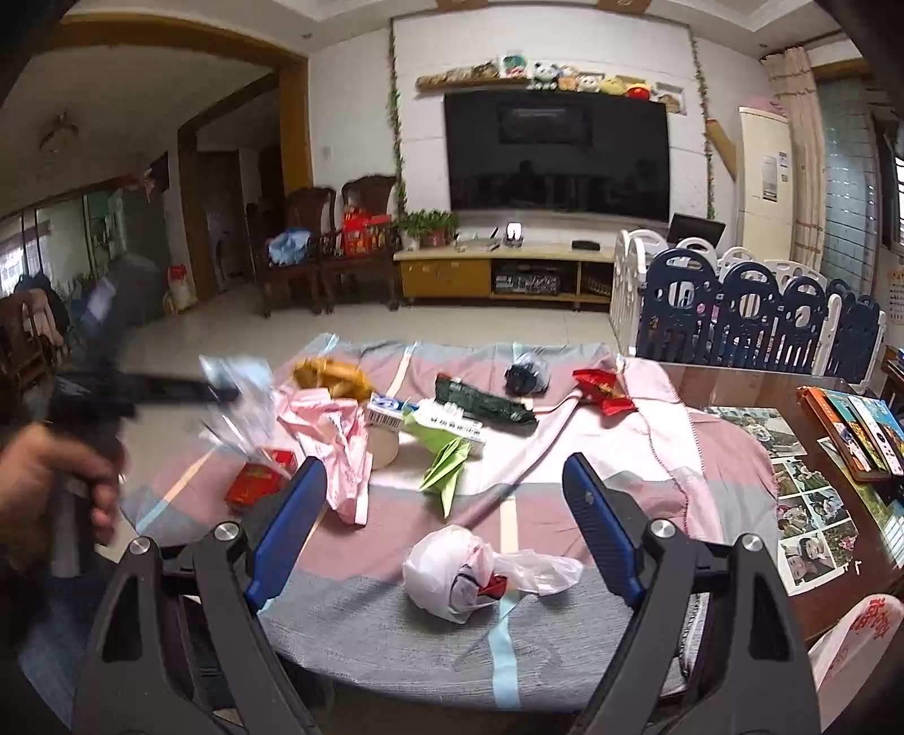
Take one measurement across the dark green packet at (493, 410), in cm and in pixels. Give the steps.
Actual size ~ 13.9 cm
Edges: (434, 387), (534, 426)
Size in the image = sqrt((534 - 434)**2 + (426 - 387)**2) = 107 px
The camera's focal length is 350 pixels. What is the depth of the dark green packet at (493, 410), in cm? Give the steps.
Distance = focal length * actual size / size in the image = 350 * 13.9 / 107 = 45.5 cm
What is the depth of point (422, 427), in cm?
36.2
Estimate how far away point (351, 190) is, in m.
2.58
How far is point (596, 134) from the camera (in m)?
1.91
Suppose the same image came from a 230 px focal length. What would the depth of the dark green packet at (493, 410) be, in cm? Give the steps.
Distance = focal length * actual size / size in the image = 230 * 13.9 / 107 = 29.9 cm
